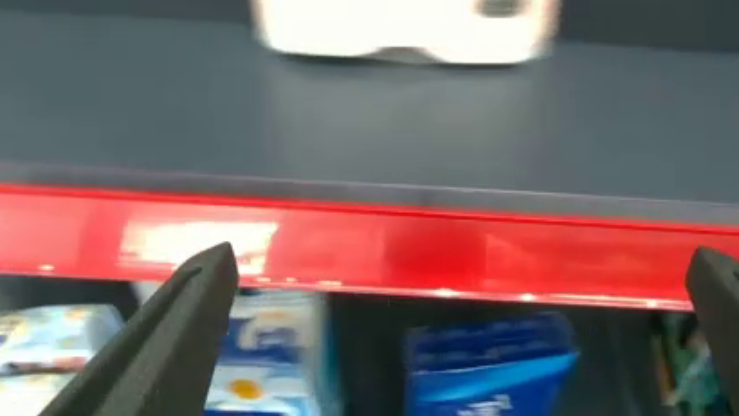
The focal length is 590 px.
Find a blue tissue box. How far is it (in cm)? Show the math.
Pixel: (491, 368)
Edges: (407, 392), (568, 371)
Size in the image = √((568 - 407)² + (392 - 371)²) = 162 px
Actual size ≈ 14.9 cm
Depth = focal length × actual size / size in the image = 590 × 14.9 / 162 = 54.3 cm
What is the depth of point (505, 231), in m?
0.250
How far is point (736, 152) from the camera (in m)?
0.285
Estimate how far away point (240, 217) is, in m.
0.250
